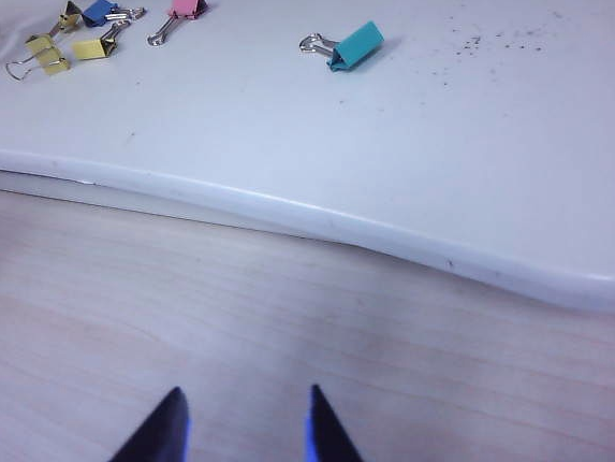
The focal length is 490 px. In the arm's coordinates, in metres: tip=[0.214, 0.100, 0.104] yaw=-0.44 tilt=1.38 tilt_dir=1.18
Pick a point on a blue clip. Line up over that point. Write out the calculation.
Blue clip: pixel (346, 53)
Where the gripper would land: below the picture
Offset right in the picture ≈ 0.024 m
Offset up in the picture ≈ 0.178 m
Picture right, in the arm's axes = (cos(yaw), sin(yaw)) = (cos(-0.44), sin(-0.44)) = (0.905, -0.426)
Picture up, in the arm's axes = (-sin(yaw), cos(yaw)) = (0.426, 0.905)
Move = offset right * picture right + offset up * picture up = 0.024 * (0.905, -0.426) + 0.178 * (0.426, 0.905) = (0.098, 0.151) m
Goal = tip + move = (0.214, 0.100) + (0.098, 0.151) = (0.312, 0.251) m
Distance to move = sqrt(0.098^2 + 0.151^2) = 0.180 m
Lined up before the move (within 0.02 m)? 0.180 >= 0.02, so no
